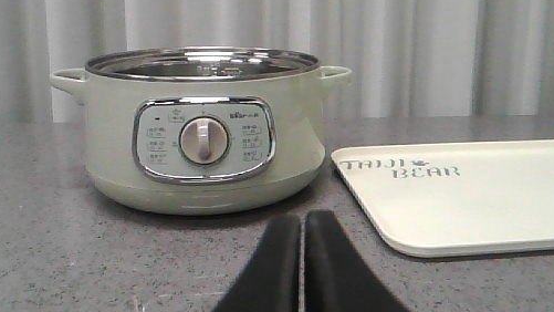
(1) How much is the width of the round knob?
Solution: 1.5 inches.
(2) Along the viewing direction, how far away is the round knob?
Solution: 17.4 inches.
